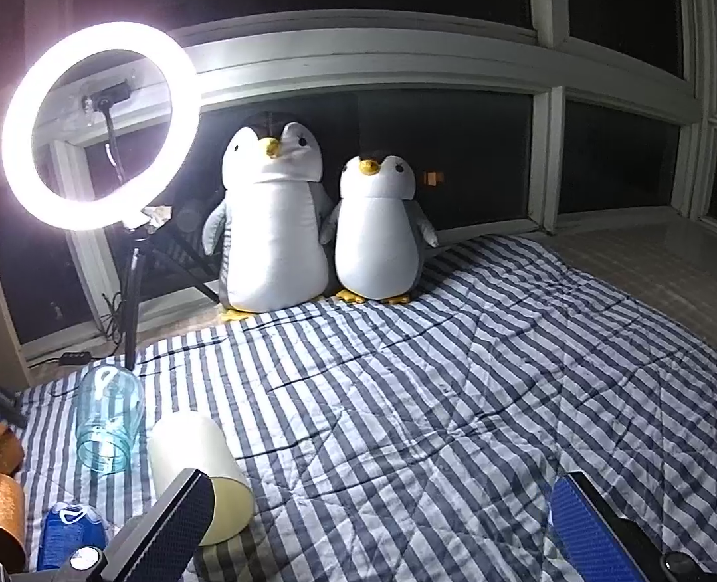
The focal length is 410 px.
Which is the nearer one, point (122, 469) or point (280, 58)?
point (122, 469)

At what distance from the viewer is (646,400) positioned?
322 millimetres

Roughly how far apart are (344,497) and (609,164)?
3.488 ft

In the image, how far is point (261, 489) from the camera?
317 millimetres

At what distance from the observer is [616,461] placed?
284mm

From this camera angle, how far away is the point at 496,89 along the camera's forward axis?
724mm

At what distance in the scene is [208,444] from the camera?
0.29 meters

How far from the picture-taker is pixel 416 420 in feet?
1.23

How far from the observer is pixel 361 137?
69.5 centimetres

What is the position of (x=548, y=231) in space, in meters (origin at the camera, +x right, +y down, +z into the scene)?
(0.433, -0.149, 0.870)

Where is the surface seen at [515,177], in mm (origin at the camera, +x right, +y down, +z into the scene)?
(345, -264, 852)

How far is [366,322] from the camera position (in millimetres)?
541

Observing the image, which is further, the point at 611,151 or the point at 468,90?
the point at 611,151

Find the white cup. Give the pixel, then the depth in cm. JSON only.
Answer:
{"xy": [189, 444], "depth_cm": 28.3}

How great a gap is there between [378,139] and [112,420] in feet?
1.99

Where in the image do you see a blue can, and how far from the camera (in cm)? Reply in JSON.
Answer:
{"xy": [69, 532], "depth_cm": 21.2}

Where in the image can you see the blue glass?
(110, 418)

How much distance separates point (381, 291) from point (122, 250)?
43.2 cm

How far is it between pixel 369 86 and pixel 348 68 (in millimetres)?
65

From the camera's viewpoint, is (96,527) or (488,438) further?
(488,438)

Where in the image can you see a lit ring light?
(100, 116)
